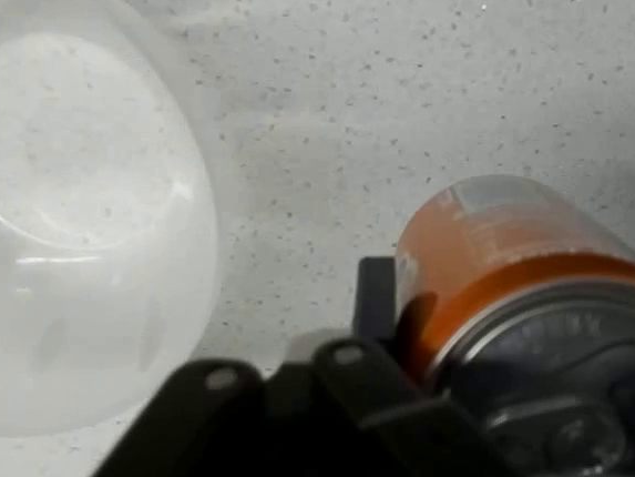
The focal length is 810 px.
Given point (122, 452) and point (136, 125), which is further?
point (136, 125)

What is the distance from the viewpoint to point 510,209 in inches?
6.77

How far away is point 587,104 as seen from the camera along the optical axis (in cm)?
34.5

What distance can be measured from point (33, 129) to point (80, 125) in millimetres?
23

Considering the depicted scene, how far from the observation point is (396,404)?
0.358 feet

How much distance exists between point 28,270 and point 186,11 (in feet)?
0.494

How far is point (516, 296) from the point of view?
12.6 cm

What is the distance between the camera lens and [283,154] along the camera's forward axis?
1.236 feet

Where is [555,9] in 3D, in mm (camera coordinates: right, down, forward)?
(100, -96, 332)

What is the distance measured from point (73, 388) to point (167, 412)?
10.87 inches

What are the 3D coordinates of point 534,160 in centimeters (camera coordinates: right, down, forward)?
(9.8, -3.5, 35.8)

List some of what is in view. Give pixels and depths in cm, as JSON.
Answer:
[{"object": "can", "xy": [512, 237], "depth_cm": 14.8}]

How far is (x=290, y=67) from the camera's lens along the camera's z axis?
0.360 metres

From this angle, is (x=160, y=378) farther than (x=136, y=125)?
No

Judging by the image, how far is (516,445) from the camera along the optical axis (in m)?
0.128

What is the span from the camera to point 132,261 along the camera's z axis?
1.319 feet

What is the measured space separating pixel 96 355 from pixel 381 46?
0.189m

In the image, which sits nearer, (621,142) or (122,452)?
(122,452)
